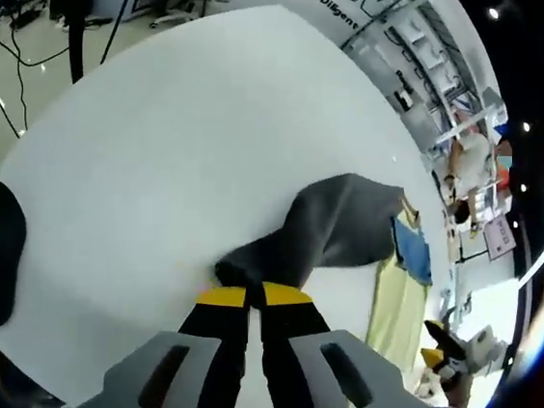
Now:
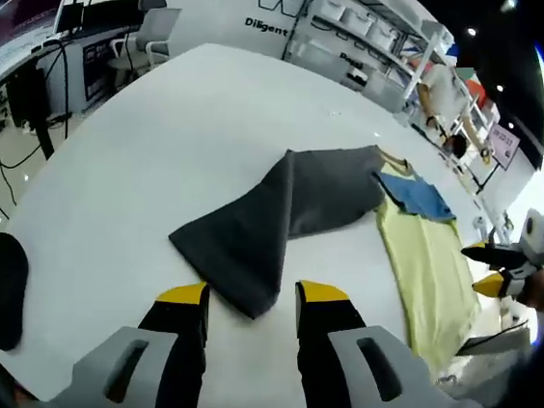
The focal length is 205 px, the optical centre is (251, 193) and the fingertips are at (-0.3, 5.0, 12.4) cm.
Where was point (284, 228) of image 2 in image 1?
[315, 254]
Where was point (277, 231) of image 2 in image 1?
[308, 255]
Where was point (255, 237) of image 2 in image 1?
[288, 261]
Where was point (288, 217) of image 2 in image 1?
[324, 244]
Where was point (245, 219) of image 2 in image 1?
[284, 238]
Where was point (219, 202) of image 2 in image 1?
[265, 205]
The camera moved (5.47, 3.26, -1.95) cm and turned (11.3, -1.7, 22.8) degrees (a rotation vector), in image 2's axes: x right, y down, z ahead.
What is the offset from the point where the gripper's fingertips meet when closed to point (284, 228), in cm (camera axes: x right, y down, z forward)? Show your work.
In image 1: (315, 254)
Lens distortion: too large to triangulate
Estimated depth ~ 17.6 cm
Right of the camera = (x - centre x) * depth / focal length = (284 - 251) * 17.6 / 205 = 2.8 cm
Down from the camera = (y - centre y) * depth / focal length = (228 - 193) * 17.6 / 205 = 3.0 cm
Offset = (right, down, depth) - fingertips = (2.8, 3.0, 17.6) - (-0.3, 5.0, 12.4) = (3.1, -2.0, 5.2) cm
Between the fingers? no
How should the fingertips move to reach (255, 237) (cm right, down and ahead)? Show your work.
In image 1: (288, 261)
Lens distortion: small
Without the rotation = (288, 261) rotated by (-11.3, 1.7, -22.8) degrees = (332, 286)
Disparity in x = 332 - 255 = 77 px
Pixels from centre = 332 - 251 = 81 px
Depth = (focal length * move right - pixels from centre * move ahead) / disparity = (205 * 5.47 - 81 * (-1.95)) / 77 = (1121.35 - (-157.95)) / 77 = 1279.3 / 77 = 16.6 cm
Right of the camera = (x - centre x) * depth / focal length = (255 - 251) * 16.6 / 205 = 0.3 cm
Down from the camera = (y - centre y) * depth / focal length = (237 - 193) * 16.6 / 205 = 3.6 cm
Offset = (right, down, depth) - fingertips = (0.3, 3.6, 16.6) - (-0.3, 5.0, 12.4) = (0.6, -1.4, 4.2) cm
Between the fingers? no
